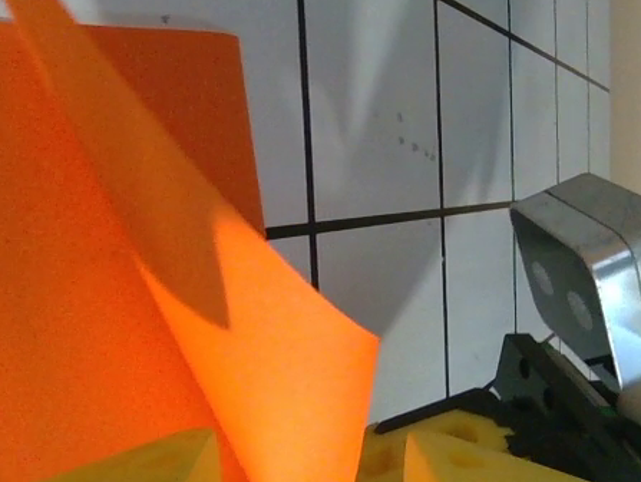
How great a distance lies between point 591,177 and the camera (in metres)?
0.15

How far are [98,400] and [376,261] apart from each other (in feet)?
0.41

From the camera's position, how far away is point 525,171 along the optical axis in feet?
1.21

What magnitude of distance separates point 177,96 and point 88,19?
2.7 centimetres

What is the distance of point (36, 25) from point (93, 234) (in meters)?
0.04

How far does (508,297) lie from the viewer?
343 millimetres

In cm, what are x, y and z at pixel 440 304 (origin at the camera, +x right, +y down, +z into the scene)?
(5.7, 3.0, 26.9)

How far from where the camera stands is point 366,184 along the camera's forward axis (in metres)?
0.22

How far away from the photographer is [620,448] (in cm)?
15.0

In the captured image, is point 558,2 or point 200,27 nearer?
point 200,27

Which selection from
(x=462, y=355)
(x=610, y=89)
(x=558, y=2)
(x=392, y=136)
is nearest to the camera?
(x=392, y=136)

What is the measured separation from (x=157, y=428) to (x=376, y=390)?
0.11 meters

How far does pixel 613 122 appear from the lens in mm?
616

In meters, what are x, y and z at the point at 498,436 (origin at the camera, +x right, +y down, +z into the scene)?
(0.050, 0.055, 0.158)

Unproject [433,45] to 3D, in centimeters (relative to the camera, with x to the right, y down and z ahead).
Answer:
(5.1, -8.9, 26.0)

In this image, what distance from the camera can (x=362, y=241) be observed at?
0.704 feet

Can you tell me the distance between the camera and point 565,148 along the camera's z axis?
0.44m

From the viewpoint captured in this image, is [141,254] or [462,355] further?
[462,355]

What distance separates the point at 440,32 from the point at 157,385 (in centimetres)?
20.8

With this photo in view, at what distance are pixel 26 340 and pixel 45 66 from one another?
0.06 m

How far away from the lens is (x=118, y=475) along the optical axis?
0.238ft

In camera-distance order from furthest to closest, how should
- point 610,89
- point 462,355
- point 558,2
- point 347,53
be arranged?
point 610,89 > point 558,2 > point 462,355 > point 347,53

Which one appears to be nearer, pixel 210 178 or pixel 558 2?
pixel 210 178
